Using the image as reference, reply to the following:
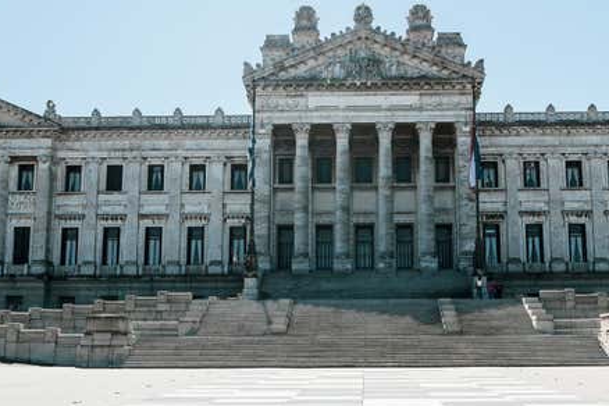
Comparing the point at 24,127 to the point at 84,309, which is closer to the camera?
the point at 84,309

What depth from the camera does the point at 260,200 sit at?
54.9 metres

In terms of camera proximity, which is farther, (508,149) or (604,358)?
(508,149)

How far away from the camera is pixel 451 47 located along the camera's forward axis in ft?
205

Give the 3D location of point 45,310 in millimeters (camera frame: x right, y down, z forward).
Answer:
(-12544, 5223, 43556)

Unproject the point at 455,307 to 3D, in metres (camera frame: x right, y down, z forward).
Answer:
(7.36, 5.13, 41.50)

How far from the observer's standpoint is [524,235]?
57.7 m

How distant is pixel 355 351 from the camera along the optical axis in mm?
33447

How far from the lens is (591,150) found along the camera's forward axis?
57939mm

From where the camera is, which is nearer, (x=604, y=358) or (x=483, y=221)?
(x=604, y=358)

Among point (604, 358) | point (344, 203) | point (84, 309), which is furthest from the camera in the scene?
point (344, 203)

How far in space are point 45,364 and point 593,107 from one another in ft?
134

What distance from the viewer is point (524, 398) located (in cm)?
1823

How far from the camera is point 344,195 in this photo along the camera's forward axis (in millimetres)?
53771

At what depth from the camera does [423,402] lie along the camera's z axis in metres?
17.3

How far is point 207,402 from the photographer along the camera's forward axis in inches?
710

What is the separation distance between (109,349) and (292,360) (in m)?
6.78

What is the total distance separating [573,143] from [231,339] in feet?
108

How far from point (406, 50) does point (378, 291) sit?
15858 mm

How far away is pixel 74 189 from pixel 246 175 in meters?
12.2

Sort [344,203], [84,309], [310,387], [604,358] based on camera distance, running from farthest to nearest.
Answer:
1. [344,203]
2. [84,309]
3. [604,358]
4. [310,387]

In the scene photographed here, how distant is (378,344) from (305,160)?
22227 mm

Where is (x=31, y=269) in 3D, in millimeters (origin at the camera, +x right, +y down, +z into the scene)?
(-18286, 4409, 60236)
